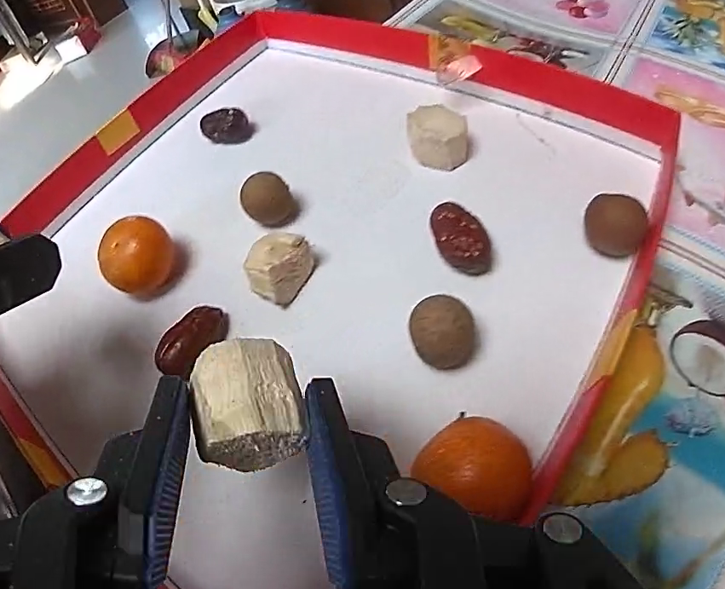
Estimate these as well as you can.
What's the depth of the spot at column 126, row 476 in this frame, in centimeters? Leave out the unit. 8.0
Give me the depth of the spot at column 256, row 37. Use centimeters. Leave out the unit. 30.6
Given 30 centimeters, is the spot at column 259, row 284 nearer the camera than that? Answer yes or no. yes
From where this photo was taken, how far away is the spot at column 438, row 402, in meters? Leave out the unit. 0.166
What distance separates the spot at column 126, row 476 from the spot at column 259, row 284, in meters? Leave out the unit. 0.115
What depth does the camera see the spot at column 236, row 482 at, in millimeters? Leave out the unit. 158
